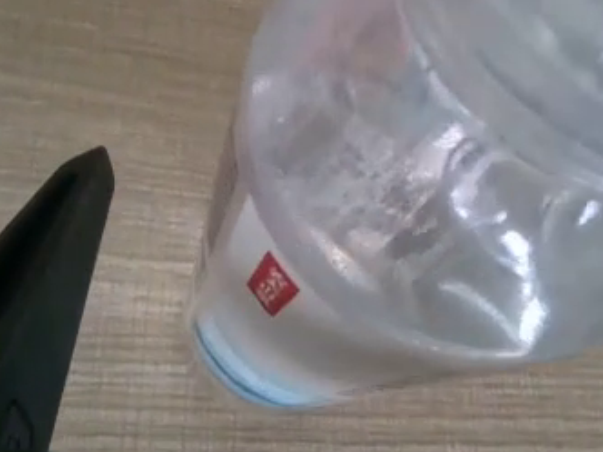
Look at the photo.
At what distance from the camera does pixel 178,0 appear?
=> About 24.6 centimetres
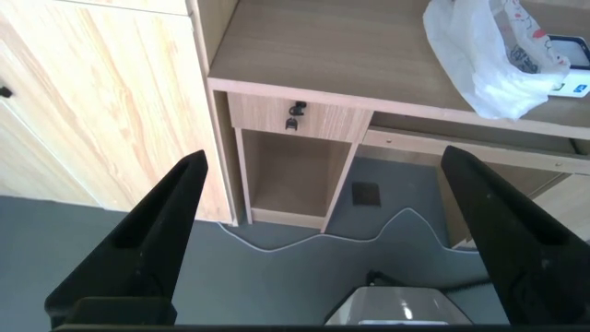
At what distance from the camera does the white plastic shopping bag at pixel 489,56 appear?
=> About 51.7 centimetres
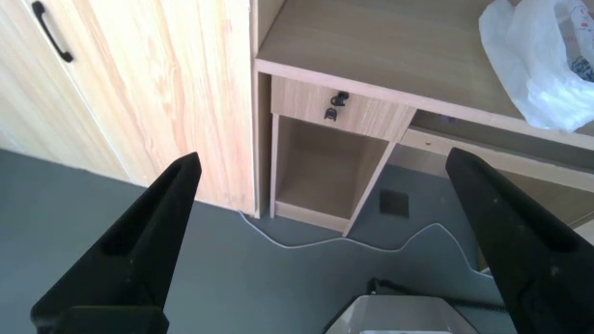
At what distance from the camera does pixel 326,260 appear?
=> About 112.5 centimetres
